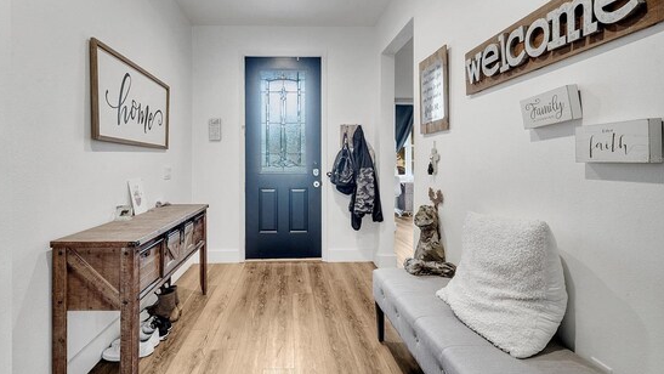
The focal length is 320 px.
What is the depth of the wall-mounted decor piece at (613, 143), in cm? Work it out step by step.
Edges: (574, 140), (663, 140)
True size ≈ 26.4 cm
Size in pixels = 663 - 574 = 89 px
Depth = focal length × true size / size in pixels = 320 × 26.4 / 89 = 94.9 cm
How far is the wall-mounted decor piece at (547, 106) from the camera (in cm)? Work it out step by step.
Edges: (521, 113), (581, 100)
True size ≈ 23.0 cm
Size in pixels = √((581 - 521)² + (113 - 100)²) = 61 px
Depth = focal length × true size / size in pixels = 320 × 23.0 / 61 = 120.7 cm
